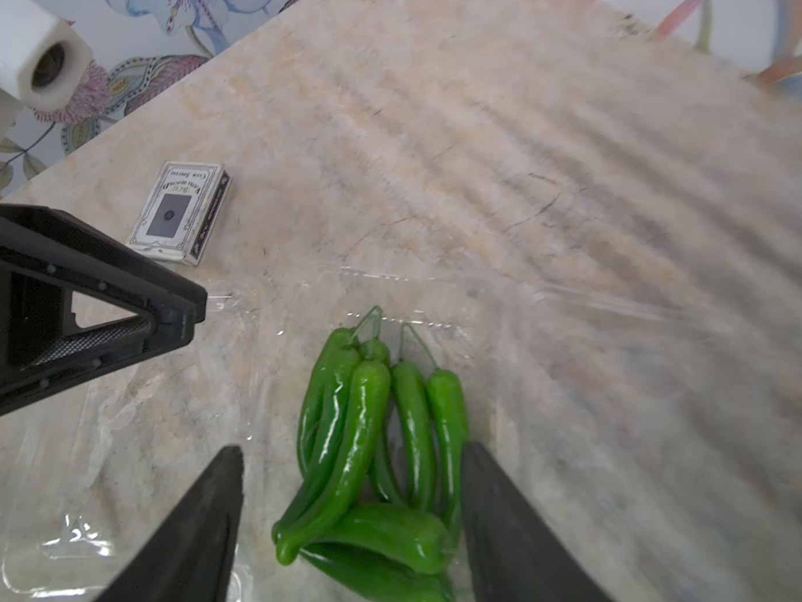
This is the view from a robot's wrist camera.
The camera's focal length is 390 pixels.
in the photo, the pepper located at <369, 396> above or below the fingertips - above
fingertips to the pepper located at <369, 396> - 115 millimeters
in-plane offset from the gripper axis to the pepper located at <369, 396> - 9 millimeters right, 70 millimeters down
